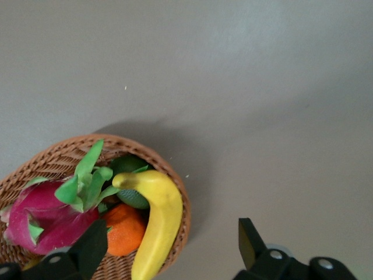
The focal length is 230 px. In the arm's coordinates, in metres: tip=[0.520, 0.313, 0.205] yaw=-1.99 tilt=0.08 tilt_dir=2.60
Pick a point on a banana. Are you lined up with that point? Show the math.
Banana: pixel (156, 222)
Going straight down, the gripper lands at: (181, 152)
Offset right in the image ~ -0.031 m
Offset up in the image ~ -0.066 m
Image right, in the arm's axes = (cos(yaw), sin(yaw)) = (cos(-1.99), sin(-1.99)) = (-0.407, -0.913)
Image up, in the arm's axes = (-sin(yaw), cos(yaw)) = (0.913, -0.407)
Move = offset right * image right + offset up * image up = -0.031 * (-0.407, -0.913) + (-0.066) * (0.913, -0.407) = (-0.048, 0.055) m
New position = tip + move = (0.520, 0.313) + (-0.048, 0.055) = (0.472, 0.368) m
Distance to move = sqrt((-0.048)**2 + 0.055**2) = 0.073 m
Lined up (within 0.02 m)? 0.073 >= 0.02, so no
